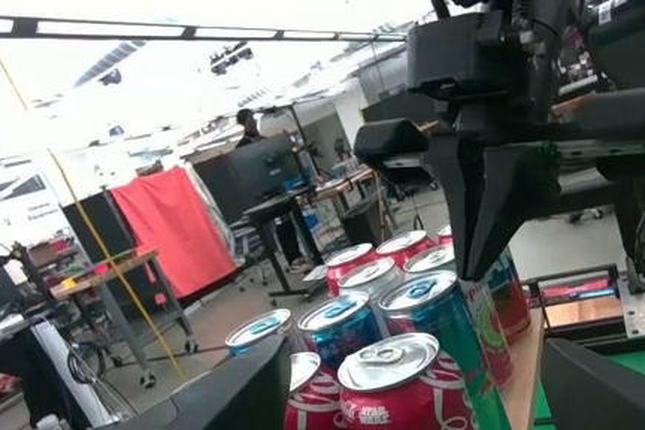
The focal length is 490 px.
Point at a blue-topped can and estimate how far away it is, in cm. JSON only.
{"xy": [336, 326], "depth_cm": 30.5}
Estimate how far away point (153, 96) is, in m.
4.96
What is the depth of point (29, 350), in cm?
291.5
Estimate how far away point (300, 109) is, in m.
5.35
